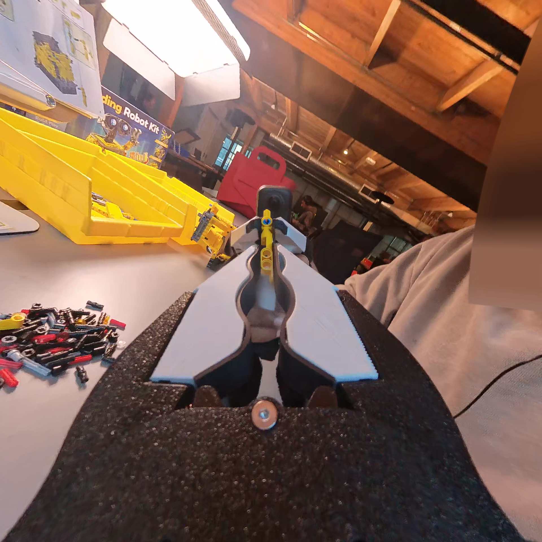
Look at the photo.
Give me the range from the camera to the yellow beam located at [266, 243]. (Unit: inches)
Approximately 5.5 inches
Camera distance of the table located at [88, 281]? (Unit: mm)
Approximately 284 millimetres
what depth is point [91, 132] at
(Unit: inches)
Approximately 20.4 inches
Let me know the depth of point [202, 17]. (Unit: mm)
Approximately 446 millimetres
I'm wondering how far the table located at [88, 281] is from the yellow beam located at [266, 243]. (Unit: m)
Approximately 0.270 metres
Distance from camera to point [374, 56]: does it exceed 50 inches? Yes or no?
Yes
